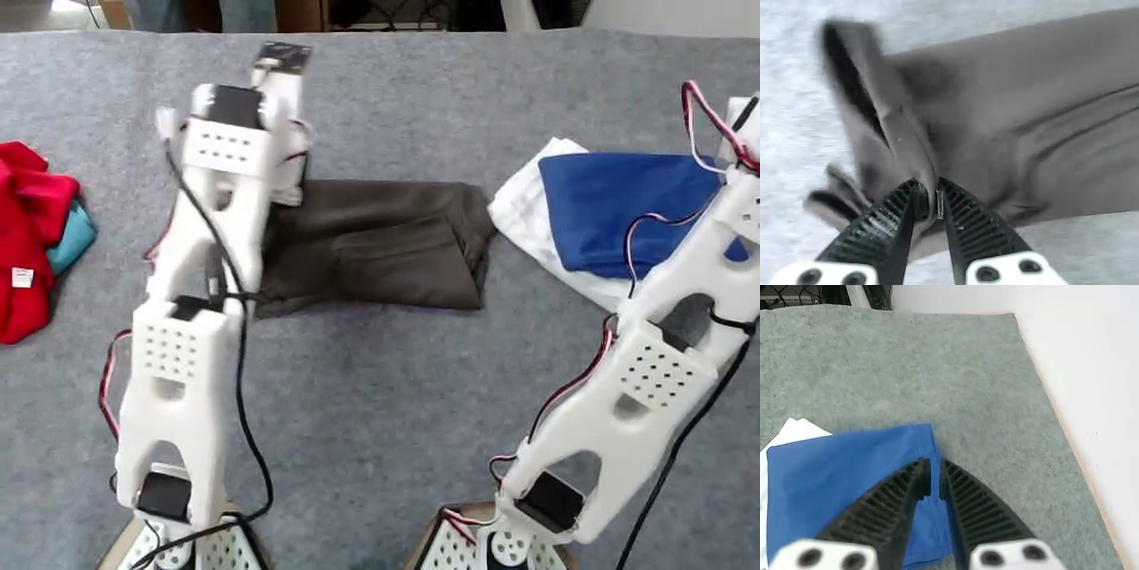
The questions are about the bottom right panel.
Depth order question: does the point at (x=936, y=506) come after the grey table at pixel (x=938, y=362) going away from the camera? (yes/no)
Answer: no
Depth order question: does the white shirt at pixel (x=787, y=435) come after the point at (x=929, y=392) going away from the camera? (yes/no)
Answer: no
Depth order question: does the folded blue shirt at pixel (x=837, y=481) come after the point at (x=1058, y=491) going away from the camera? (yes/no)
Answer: no
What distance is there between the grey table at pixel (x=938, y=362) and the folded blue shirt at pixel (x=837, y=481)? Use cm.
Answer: My estimate is 21.5 cm.
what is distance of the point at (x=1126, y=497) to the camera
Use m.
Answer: 0.349 m.
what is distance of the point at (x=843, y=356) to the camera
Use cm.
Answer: Its depth is about 34.8 cm.
